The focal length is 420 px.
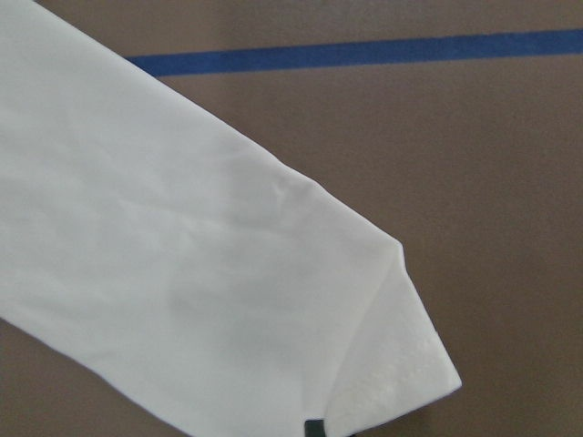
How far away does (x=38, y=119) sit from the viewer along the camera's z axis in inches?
8.24

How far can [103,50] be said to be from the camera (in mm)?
207

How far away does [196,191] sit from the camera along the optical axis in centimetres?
19.7

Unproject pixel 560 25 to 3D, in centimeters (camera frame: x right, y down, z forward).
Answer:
(11.6, -8.3, 18.1)

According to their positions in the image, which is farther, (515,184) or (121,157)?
(121,157)

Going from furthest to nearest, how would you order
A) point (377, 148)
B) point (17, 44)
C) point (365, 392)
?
point (17, 44) → point (377, 148) → point (365, 392)

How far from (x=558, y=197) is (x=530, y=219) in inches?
0.59

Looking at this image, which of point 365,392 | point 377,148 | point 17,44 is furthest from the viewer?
point 17,44

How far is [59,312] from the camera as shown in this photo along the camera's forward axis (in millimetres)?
202

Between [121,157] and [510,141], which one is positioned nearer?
[510,141]

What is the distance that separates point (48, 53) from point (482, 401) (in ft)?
0.857

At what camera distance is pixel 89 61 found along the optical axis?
0.208 metres

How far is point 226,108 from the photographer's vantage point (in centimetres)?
19.9

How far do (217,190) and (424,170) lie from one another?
0.094 m

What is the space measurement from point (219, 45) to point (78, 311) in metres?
0.144

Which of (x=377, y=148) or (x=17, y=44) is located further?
(x=17, y=44)

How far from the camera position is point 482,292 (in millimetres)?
182

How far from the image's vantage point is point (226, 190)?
19.4cm

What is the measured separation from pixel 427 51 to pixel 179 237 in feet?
0.461

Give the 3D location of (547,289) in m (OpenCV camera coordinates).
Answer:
(0.108, 0.031, 0.179)

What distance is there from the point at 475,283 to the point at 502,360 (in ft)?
0.112

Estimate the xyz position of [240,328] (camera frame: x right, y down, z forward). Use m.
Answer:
(-0.024, 0.051, 0.193)

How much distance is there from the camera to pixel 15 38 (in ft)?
0.698
